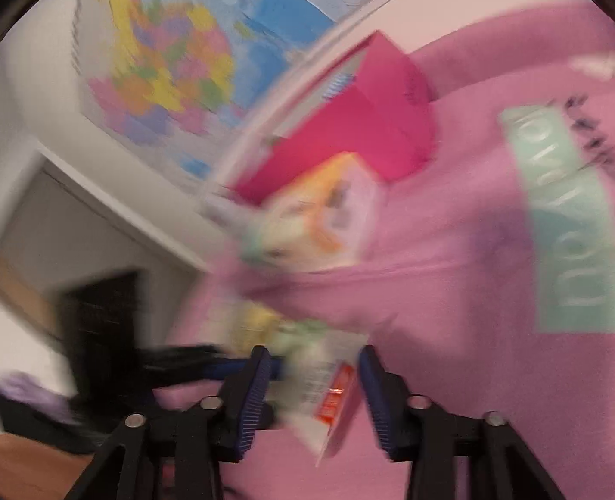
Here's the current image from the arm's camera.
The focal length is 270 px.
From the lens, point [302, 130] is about 21cm away.
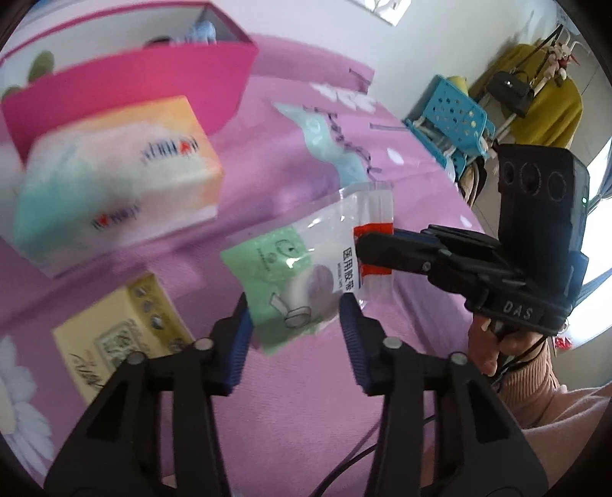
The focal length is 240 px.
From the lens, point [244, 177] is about 18cm away.
